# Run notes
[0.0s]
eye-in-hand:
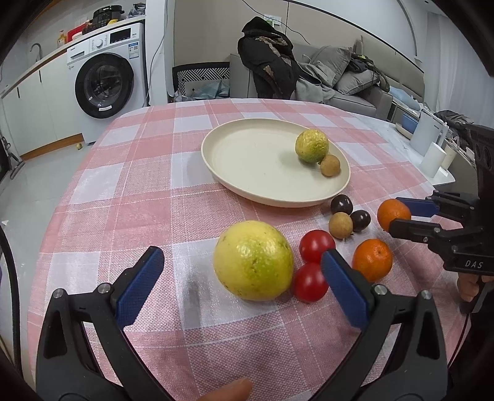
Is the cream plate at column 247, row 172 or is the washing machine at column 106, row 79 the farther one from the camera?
The washing machine, it's more distant.
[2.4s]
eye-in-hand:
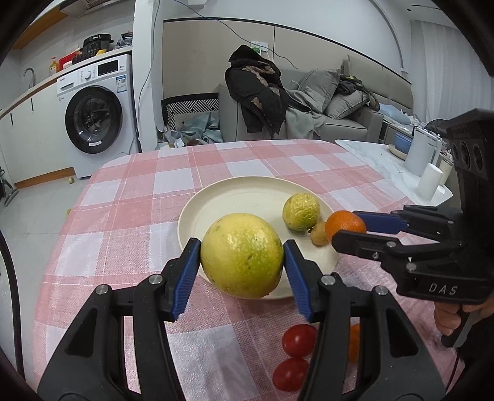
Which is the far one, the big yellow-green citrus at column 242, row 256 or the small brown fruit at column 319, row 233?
Probably the small brown fruit.
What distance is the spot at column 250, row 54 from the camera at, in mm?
The camera is 1180 millimeters from the spot at column 250, row 54.
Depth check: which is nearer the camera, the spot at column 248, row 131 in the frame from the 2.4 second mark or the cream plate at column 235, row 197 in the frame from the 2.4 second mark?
That would be the cream plate at column 235, row 197 in the frame from the 2.4 second mark.
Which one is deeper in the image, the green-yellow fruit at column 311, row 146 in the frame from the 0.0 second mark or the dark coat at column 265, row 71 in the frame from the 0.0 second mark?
The dark coat is the more distant one.
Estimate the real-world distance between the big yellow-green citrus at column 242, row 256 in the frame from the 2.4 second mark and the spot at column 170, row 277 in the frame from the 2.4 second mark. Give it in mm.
Close to 41 millimeters.
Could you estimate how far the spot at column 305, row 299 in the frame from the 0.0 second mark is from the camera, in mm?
Roughly 137 millimeters.
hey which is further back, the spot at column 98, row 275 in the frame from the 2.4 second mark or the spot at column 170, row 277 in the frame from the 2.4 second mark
The spot at column 98, row 275 in the frame from the 2.4 second mark sits farther back.
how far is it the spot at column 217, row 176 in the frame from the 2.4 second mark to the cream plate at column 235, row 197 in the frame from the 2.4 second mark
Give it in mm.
Just about 98 millimeters.
